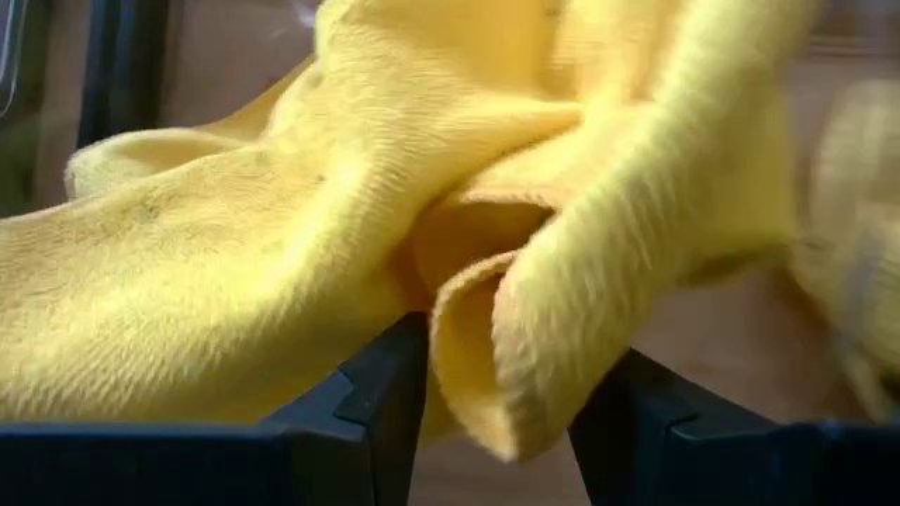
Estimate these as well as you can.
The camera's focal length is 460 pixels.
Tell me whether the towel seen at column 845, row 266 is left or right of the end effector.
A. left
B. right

B

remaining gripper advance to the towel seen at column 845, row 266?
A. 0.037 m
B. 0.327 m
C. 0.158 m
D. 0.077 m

D

